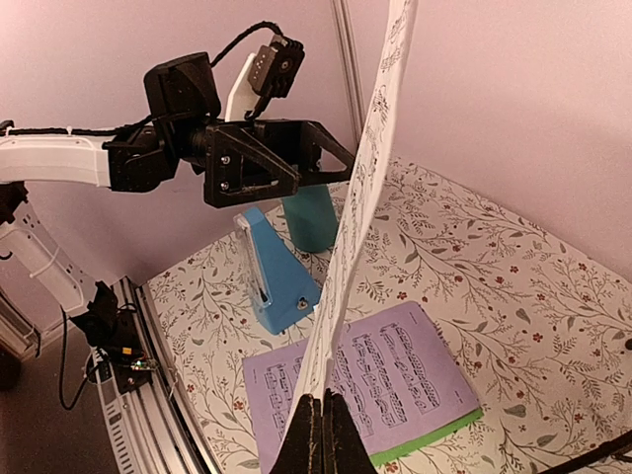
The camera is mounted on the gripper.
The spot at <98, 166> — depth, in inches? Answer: 12.2
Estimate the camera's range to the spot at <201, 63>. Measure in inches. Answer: 11.3
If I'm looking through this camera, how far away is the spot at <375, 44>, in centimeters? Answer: 70.8
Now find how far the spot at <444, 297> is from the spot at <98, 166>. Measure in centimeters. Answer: 52.6
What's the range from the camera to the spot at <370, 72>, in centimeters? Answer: 78.1
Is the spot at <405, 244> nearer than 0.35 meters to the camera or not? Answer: No
